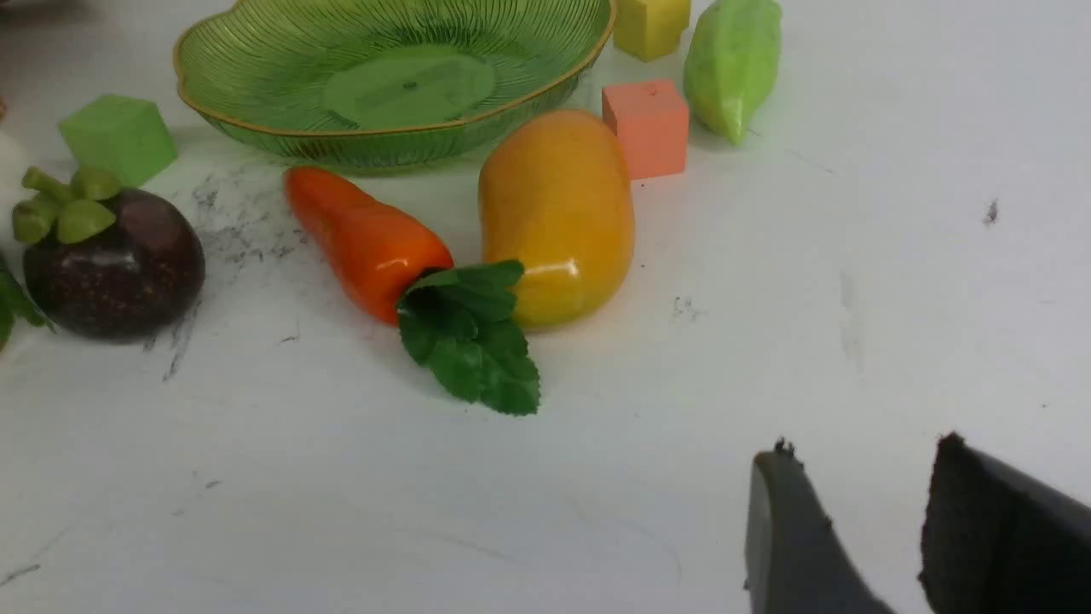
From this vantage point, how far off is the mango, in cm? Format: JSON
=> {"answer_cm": 28.9}
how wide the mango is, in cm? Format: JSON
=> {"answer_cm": 6.2}
